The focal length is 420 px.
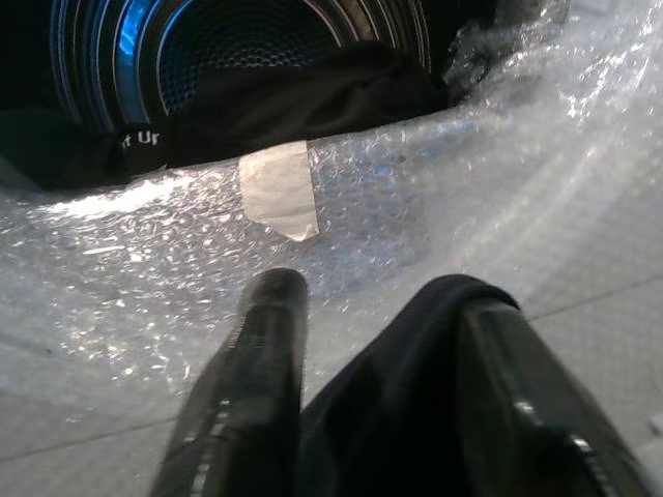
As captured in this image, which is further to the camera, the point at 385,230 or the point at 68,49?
the point at 68,49

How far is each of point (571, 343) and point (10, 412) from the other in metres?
0.290

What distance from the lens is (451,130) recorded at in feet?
0.719

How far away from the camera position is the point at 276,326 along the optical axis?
0.073m

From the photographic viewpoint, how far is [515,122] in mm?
222

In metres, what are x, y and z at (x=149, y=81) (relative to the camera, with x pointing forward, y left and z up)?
(0.535, 0.239, 0.214)

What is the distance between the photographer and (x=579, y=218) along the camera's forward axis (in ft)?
0.733

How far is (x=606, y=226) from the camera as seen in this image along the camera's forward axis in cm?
22.7

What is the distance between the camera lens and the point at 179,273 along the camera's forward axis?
203 millimetres

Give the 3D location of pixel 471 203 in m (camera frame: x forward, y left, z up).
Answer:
(0.217, -0.070, 0.023)

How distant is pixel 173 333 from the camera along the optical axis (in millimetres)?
203

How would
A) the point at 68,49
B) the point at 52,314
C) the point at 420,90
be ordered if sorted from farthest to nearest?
1. the point at 68,49
2. the point at 420,90
3. the point at 52,314

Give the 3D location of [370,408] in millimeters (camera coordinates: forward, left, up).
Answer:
(82, -7, -32)

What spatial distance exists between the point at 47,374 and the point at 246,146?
14.7 cm

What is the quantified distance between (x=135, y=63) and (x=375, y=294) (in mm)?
505

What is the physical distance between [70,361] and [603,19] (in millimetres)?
323

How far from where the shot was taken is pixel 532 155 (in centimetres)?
21.8

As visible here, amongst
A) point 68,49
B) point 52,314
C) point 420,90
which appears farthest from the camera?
point 68,49

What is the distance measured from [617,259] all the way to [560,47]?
0.398 ft

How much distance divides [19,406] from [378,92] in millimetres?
240

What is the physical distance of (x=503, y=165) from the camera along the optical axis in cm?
21.6

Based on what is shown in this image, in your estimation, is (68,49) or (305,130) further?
(68,49)
